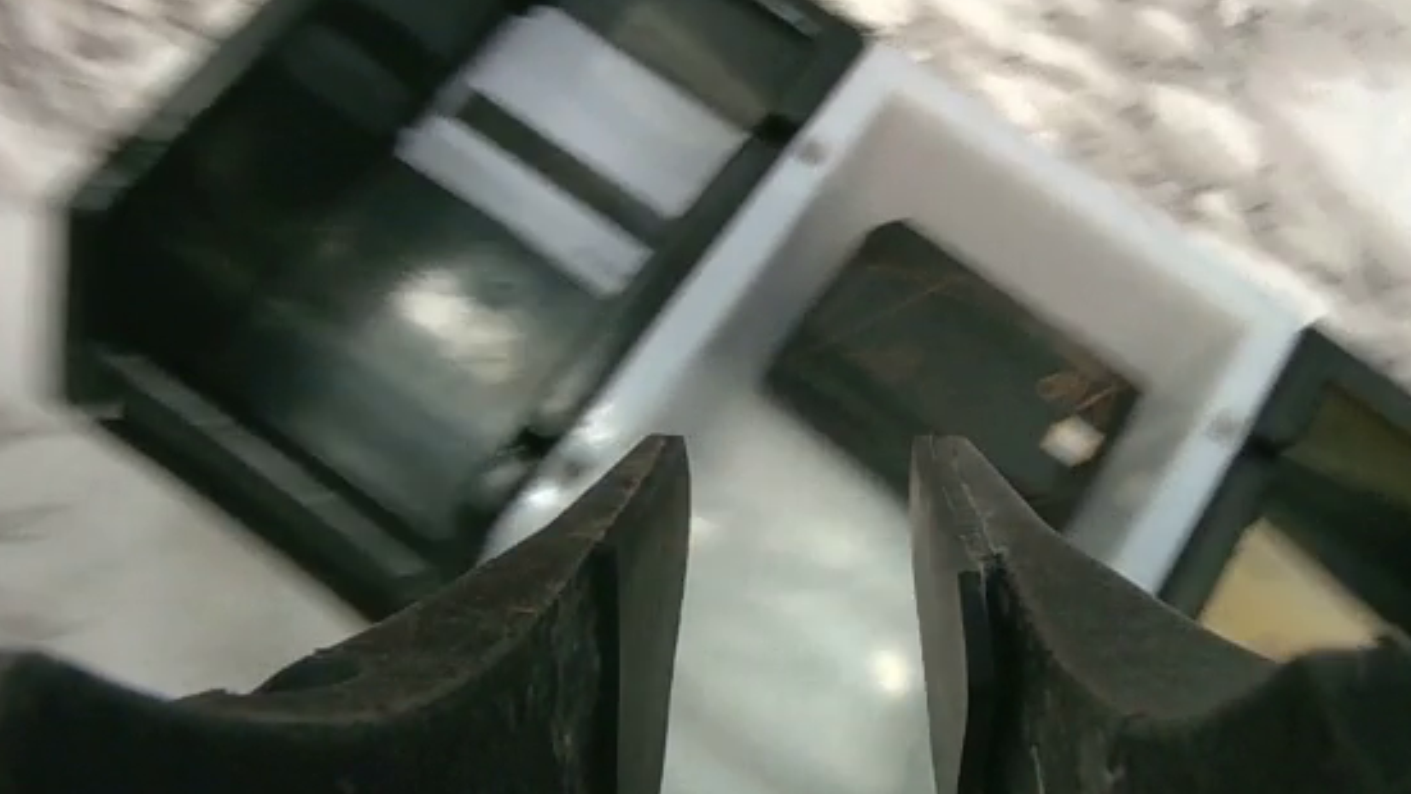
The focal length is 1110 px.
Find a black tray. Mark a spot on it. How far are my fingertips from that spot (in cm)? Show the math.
Where the fingertips would meet: pixel (802, 457), depth ≈ 14.9 cm
Black tray: pixel (387, 247), depth ≈ 31.3 cm
Forward = object depth − fingertip depth = 31.3 − 14.9 = 16.4 cm
Right of the fingertips ≈ -12.5 cm
Down from the fingertips ≈ -3.9 cm
Straight-line distance = √(forward² + right² + down²) = √(16.4² + (-12.5)² + (-3.9)²) = 21.0 cm
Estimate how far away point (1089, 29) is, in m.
0.36
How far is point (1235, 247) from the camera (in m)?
0.34
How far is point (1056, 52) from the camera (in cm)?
35.9
